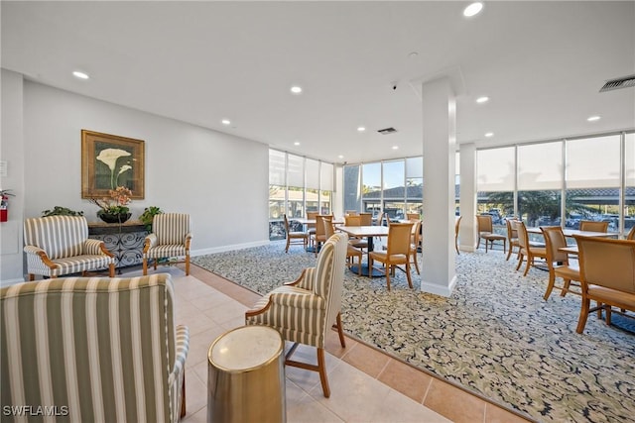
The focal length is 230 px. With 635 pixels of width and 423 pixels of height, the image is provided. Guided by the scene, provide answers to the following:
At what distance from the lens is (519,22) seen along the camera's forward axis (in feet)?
6.98

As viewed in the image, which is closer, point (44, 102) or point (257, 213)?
point (44, 102)

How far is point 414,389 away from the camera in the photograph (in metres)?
1.56

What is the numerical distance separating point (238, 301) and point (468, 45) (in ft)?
12.9

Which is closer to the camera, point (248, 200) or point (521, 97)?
point (521, 97)

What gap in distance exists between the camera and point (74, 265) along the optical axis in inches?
112

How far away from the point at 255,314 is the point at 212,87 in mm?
3367

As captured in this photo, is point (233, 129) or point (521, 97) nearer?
point (521, 97)

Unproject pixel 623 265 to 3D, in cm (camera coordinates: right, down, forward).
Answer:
(268, 48, 201)

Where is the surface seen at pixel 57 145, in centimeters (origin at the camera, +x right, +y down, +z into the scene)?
(-400, -102, 352)

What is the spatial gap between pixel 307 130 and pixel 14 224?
4.89 m

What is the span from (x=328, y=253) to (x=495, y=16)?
2597 millimetres

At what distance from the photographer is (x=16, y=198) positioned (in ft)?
9.95

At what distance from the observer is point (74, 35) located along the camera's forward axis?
7.79ft

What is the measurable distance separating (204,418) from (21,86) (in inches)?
184

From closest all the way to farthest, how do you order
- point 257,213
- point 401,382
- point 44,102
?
point 401,382 → point 44,102 → point 257,213

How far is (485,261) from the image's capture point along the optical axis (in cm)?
502

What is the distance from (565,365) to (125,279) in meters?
2.95

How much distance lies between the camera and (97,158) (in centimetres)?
388

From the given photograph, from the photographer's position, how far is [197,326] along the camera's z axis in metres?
2.34

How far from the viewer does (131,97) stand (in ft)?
12.4

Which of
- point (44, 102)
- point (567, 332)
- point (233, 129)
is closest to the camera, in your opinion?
point (567, 332)

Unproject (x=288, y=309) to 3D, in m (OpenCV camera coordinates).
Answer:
(-0.20, 0.67, 1.57)
